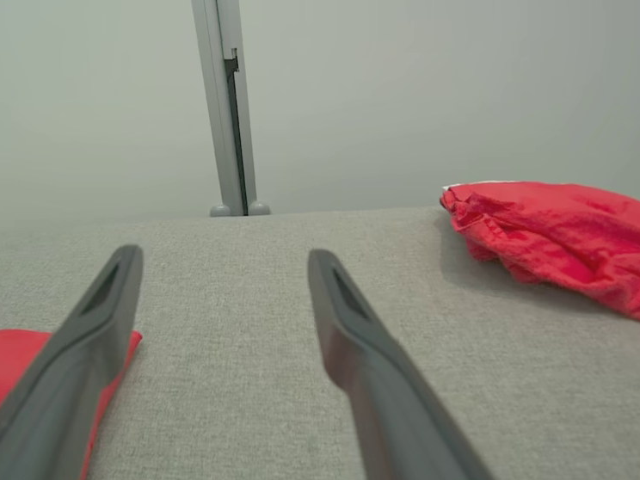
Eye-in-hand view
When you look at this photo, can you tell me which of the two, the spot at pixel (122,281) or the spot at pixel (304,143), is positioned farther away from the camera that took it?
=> The spot at pixel (304,143)
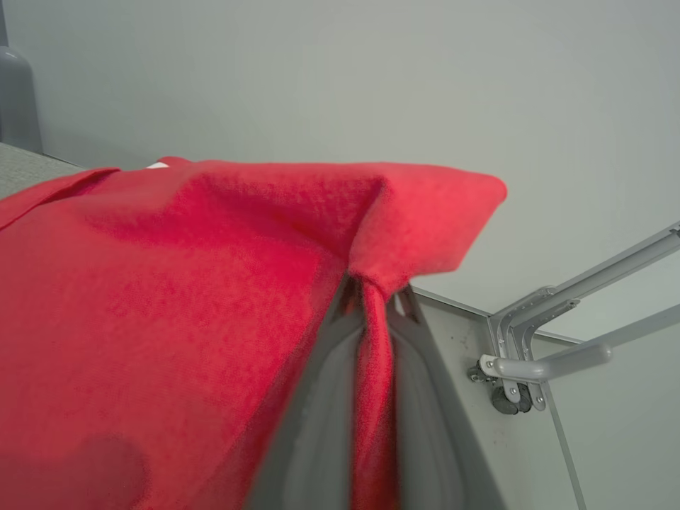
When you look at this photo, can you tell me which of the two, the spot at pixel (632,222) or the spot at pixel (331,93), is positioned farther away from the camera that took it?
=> The spot at pixel (632,222)
